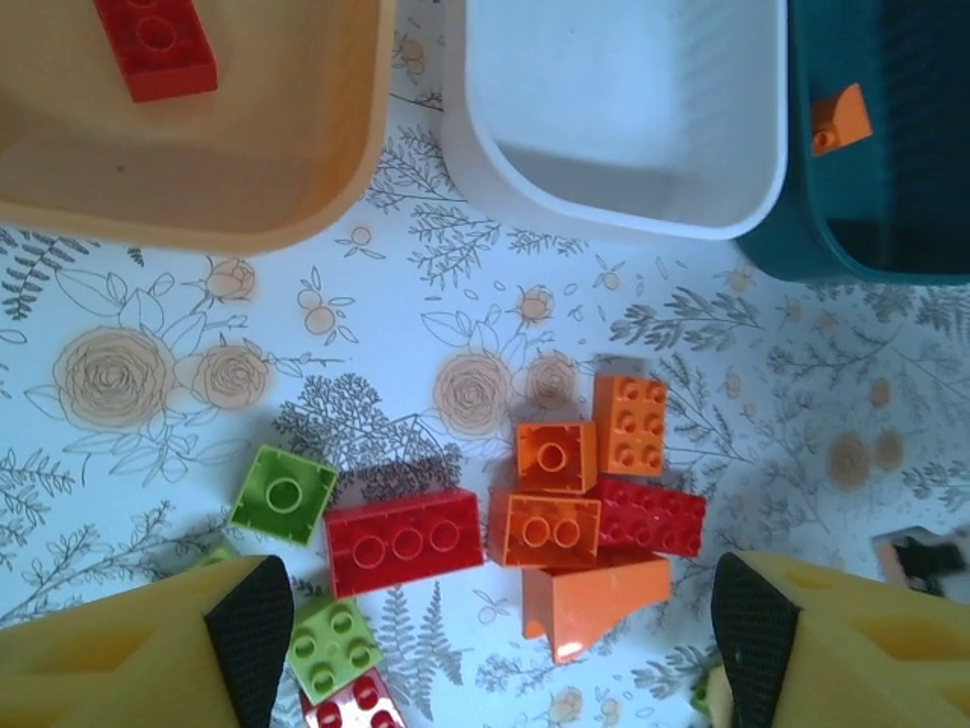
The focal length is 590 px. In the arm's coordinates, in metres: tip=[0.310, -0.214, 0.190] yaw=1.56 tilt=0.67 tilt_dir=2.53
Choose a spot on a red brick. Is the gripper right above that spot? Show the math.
Red brick: at (402, 540)
Where the gripper would land: (341, 486)
Gap right in the image ≈ 0.025 m
Gap up in the image ≈ -0.024 m
Image right, in the arm's axes = (cos(yaw), sin(yaw)) = (cos(1.56), sin(1.56)) = (0.011, 1.000)
Image up, in the arm's axes = (-sin(yaw), cos(yaw)) = (-1.000, 0.011)
Move = gap right * image right + gap up * image up = 0.025 * (0.011, 1.000) + (-0.024) * (-1.000, 0.011) = (0.024, 0.025) m
New position = tip + move = (0.310, -0.214) + (0.024, 0.025) = (0.334, -0.189) m
Distance to move = sqrt(0.024^2 + 0.025^2) = 0.035 m
Lined up (within 0.02 m)? 0.035 >= 0.02, so no
